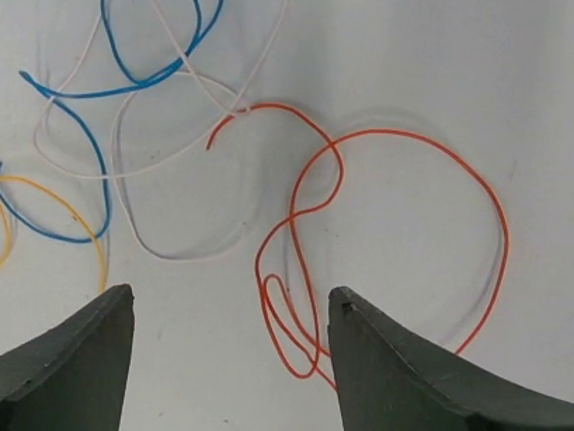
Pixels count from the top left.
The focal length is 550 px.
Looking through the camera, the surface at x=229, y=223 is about 29.1 cm away.
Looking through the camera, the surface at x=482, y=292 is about 28.1 cm away.
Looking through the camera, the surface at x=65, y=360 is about 8.8 cm away.
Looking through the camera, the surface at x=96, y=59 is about 28.5 cm away.
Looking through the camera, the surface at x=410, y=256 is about 28.2 cm away.
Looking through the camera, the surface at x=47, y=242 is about 30.5 cm away.
